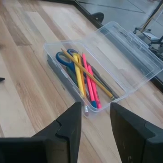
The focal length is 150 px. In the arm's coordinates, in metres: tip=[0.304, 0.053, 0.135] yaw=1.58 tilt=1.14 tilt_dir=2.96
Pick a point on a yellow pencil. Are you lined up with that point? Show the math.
Yellow pencil: at (78, 74)
Going straight down, the gripper lands at: (49, 162)
Gap right in the image ≈ 0.039 m
Gap up in the image ≈ 0.191 m
Image right, in the arm's axes = (cos(yaw), sin(yaw)) = (cos(1.58), sin(1.58)) = (-0.009, 1.000)
Image up, in the arm's axes = (-sin(yaw), cos(yaw)) = (-1.000, -0.009)
Move = gap right · image right + gap up · image up = 0.039 · (-0.009, 1.000) + 0.191 · (-1.000, -0.009) = (-0.191, 0.037) m
Target = tip + move = (0.304, 0.053) + (-0.191, 0.037) = (0.113, 0.090) m
Distance to move = √((-0.191)² + 0.037²) = 0.195 m
Lined up (within 0.02 m)? 0.195 ≥ 0.02, so no
